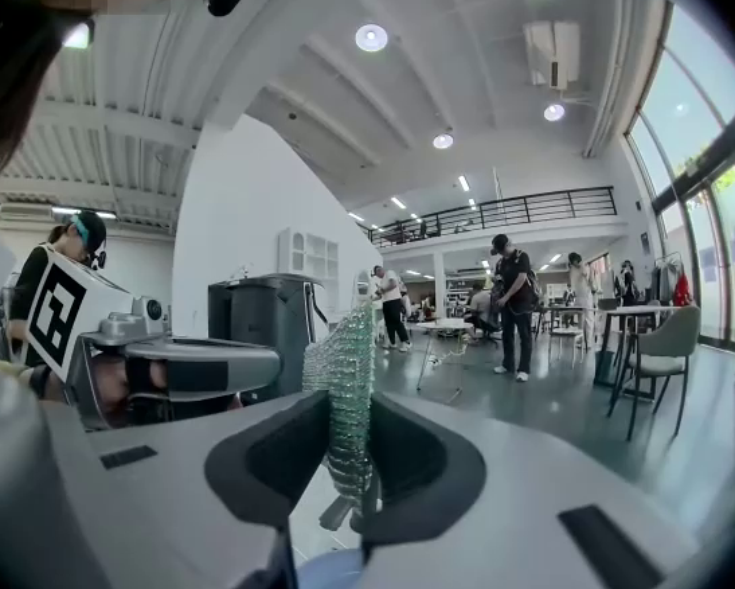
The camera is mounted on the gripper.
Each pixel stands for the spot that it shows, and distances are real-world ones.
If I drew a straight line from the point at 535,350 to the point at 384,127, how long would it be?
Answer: The segment joining the point at 535,350 and the point at 384,127 has a length of 633.7 cm.
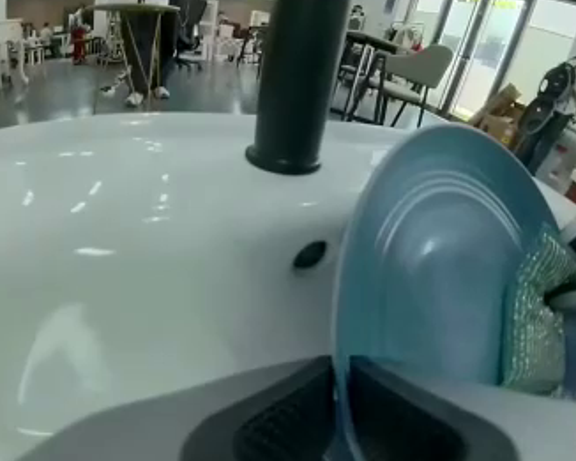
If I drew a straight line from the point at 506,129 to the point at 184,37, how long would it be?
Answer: The segment joining the point at 506,129 and the point at 184,37 has a length of 393.6 cm.
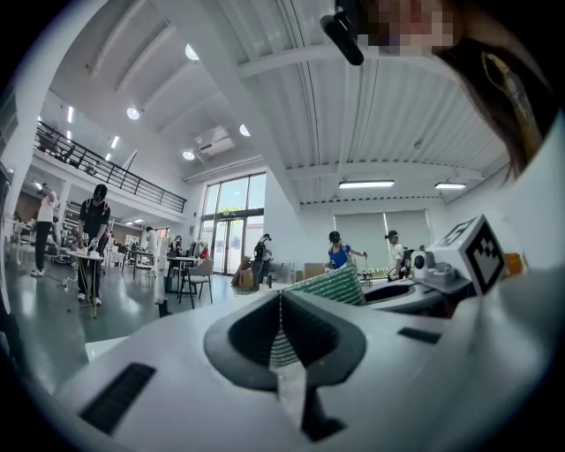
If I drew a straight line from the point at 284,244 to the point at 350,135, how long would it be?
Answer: The segment joining the point at 284,244 and the point at 350,135 has a length of 332.6 cm.
